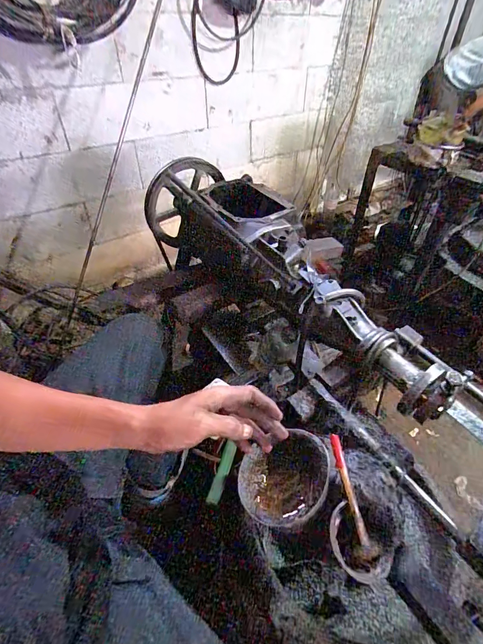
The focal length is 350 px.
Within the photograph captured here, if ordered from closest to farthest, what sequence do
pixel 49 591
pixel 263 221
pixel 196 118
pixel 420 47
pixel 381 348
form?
1. pixel 49 591
2. pixel 381 348
3. pixel 263 221
4. pixel 196 118
5. pixel 420 47

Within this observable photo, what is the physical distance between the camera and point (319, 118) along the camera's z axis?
5.853ft

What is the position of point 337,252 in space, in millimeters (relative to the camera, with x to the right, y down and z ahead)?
(279, -199, 952)

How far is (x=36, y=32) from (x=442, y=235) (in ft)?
5.51

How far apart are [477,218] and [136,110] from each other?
4.789 ft

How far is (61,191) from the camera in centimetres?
142.2

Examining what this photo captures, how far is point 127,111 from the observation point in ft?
4.47

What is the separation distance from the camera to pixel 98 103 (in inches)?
51.40

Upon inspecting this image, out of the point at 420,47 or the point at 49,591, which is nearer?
the point at 49,591

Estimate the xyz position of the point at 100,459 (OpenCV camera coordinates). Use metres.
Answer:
(-0.173, 0.171, 0.455)

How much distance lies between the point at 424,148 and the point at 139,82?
110.9 cm

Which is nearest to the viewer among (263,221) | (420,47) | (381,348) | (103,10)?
(381,348)

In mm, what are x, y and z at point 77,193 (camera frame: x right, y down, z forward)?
(-663, -532, 1451)

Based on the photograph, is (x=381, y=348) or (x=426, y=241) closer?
(x=381, y=348)

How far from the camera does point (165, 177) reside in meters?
0.82

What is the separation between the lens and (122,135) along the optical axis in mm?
1387

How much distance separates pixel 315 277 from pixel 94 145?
1230 millimetres

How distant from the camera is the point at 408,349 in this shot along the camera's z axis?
608mm

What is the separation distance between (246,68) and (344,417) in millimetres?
1758

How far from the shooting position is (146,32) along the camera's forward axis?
1255 millimetres

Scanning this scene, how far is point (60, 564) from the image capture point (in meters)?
0.38

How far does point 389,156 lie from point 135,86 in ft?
3.40

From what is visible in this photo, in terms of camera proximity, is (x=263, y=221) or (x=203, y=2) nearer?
(x=263, y=221)
